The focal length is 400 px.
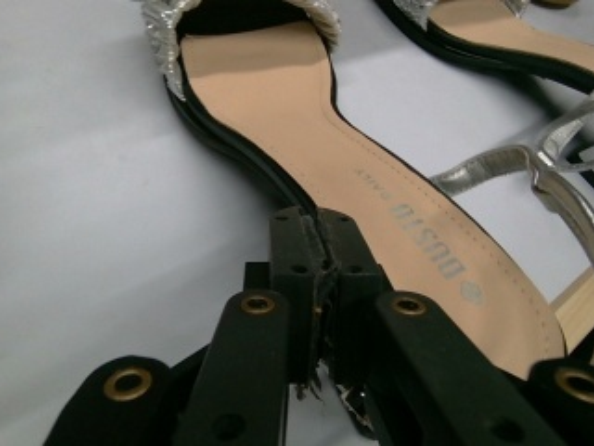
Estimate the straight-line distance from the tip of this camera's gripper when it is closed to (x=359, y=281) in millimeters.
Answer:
34

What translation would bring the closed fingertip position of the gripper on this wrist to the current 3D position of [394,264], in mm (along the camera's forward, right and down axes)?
(9, 26, 5)

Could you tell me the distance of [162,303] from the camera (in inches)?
5.43

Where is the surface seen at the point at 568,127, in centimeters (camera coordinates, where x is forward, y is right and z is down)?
(22.4, 14.6, -5.2)

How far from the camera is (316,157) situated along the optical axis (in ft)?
0.542

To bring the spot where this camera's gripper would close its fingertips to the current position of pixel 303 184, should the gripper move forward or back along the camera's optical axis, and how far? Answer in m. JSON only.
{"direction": "forward", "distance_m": 0.035}

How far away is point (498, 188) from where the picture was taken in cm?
21.9

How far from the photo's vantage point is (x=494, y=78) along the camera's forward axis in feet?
0.895

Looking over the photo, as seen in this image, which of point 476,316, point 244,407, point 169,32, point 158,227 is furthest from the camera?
point 169,32

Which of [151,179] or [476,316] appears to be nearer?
[476,316]

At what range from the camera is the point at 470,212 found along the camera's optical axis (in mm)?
204

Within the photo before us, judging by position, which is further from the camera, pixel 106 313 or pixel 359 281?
pixel 106 313

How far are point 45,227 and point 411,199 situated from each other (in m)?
0.132

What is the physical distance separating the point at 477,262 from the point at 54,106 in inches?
6.83

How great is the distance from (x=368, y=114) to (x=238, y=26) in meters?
0.081

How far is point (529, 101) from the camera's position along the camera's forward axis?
27.2cm

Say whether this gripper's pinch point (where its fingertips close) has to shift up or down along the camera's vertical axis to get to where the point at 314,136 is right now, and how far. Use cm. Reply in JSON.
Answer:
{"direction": "up", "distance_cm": 4.5}

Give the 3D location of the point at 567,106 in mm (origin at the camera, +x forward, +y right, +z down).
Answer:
(281, 182, -79)

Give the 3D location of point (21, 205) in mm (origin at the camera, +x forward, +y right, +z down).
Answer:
(140, -100, -6)

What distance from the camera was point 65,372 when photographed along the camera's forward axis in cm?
11.9

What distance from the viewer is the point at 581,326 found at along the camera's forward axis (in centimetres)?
18.7

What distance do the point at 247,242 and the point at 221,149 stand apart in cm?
4.3

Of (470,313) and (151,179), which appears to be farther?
(151,179)

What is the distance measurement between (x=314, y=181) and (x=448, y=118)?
0.125 metres

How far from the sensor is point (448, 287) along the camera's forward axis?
0.386 feet

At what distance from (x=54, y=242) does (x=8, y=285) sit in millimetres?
20

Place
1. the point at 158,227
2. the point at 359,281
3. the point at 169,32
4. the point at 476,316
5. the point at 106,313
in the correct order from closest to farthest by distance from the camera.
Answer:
the point at 359,281 → the point at 476,316 → the point at 106,313 → the point at 158,227 → the point at 169,32
